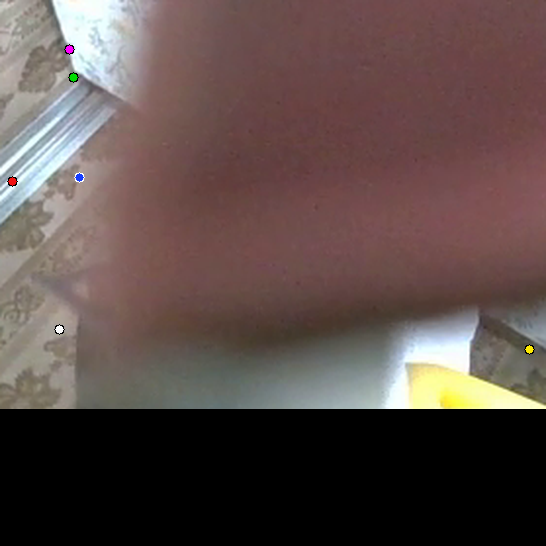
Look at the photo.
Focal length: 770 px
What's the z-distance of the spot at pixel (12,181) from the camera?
roughly 875mm
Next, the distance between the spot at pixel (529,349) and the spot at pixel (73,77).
roughly 593mm
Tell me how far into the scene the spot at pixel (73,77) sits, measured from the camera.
roughly 912mm
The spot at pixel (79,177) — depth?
roughly 901mm
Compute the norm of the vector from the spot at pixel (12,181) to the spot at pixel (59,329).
roughly 175mm
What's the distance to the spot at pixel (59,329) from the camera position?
roughly 818mm
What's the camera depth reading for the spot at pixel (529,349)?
roughly 795mm
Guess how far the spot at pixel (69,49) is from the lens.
roughly 837mm
